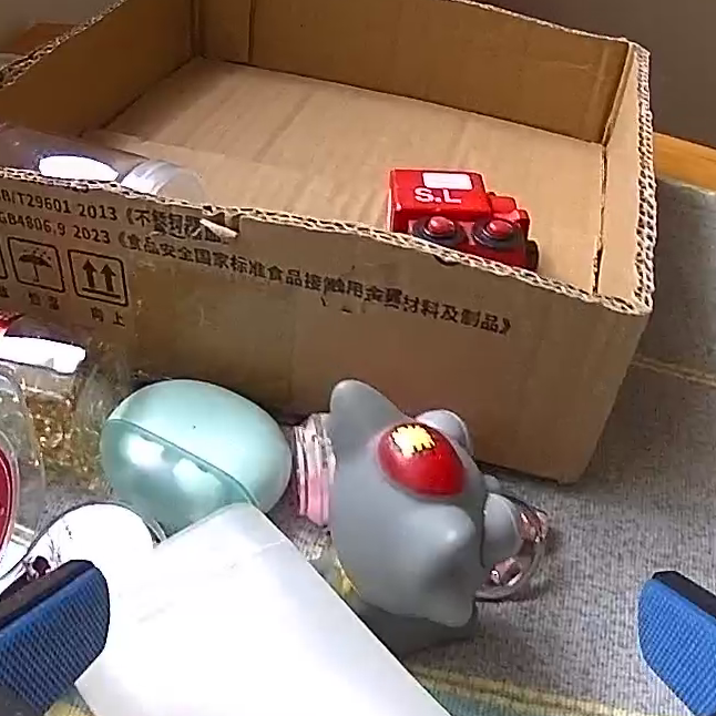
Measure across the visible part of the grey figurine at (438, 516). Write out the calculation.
Real span: about 4.3 cm
Edges: (329, 518), (514, 516)
Span in the image = sqrt((514 - 329)^2 + (518 - 516)^2) = 185 px
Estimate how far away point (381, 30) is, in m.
0.418
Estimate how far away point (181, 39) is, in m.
0.426
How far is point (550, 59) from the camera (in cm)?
40.6
